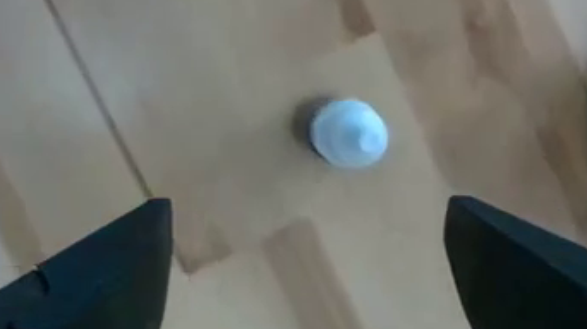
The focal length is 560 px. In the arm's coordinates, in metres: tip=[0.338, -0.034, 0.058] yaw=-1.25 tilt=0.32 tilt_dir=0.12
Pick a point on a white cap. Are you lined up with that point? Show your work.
White cap: at (347, 124)
Going straight down, the gripper lands at: (290, 184)
Offset right in the picture ~ 0.011 m
Offset up in the picture ~ 0.020 m
Picture right, in the arm's axes = (cos(yaw), sin(yaw)) = (cos(-1.25), sin(-1.25)) = (0.315, -0.949)
Picture up, in the arm's axes = (-sin(yaw), cos(yaw)) = (0.949, 0.315)
Move = offset right * picture right + offset up * picture up = 0.011 * (0.315, -0.949) + 0.020 * (0.949, 0.315) = (0.022, -0.004) m
Goal = tip + move = (0.338, -0.034) + (0.022, -0.004) = (0.360, -0.038) m
Distance to move = sqrt(0.022**2 + (-0.004)**2) = 0.022 m
Lined up (within 0.02 m)? 0.022 >= 0.02, so no
